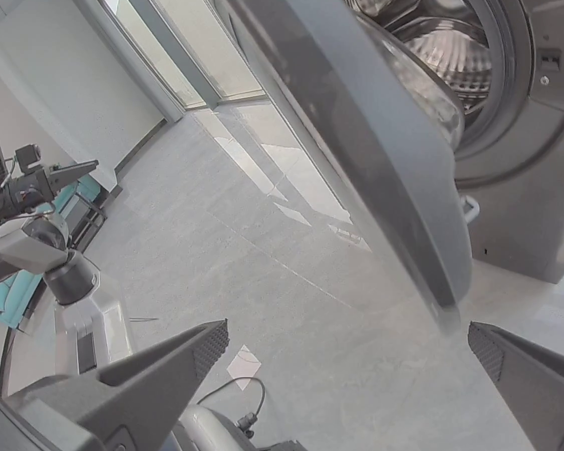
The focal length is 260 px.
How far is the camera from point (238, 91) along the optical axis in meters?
2.126

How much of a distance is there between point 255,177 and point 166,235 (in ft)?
2.008

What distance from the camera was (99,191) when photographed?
263.5 centimetres

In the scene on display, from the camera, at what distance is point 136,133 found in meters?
3.258

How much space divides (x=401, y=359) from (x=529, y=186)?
41.9 centimetres

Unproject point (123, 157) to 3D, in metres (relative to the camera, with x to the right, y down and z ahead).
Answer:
(-2.149, -0.845, 3.263)

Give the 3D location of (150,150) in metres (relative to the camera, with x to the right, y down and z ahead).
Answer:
(-1.685, -0.886, 3.117)

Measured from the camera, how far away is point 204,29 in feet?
5.579

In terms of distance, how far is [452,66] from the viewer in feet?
1.355

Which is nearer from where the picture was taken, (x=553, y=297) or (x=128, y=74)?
(x=553, y=297)

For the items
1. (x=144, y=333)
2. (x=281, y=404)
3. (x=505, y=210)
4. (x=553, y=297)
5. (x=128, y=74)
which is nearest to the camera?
(x=505, y=210)

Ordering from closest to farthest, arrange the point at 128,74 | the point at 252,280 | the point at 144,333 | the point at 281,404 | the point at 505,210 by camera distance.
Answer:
the point at 505,210 < the point at 281,404 < the point at 252,280 < the point at 144,333 < the point at 128,74

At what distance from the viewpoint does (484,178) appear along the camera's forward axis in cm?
28.5

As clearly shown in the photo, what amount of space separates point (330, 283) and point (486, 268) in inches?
15.26

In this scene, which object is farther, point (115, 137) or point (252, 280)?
point (115, 137)

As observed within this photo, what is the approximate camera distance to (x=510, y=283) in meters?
0.411

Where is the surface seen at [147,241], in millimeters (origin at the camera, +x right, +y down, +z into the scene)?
(-804, 108, 1529)

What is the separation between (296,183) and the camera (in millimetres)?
1026

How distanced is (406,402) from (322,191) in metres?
0.692

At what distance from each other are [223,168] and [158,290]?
742 mm

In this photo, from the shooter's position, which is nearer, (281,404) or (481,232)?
(481,232)

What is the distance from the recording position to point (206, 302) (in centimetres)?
93.1

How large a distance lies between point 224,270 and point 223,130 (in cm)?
133.6
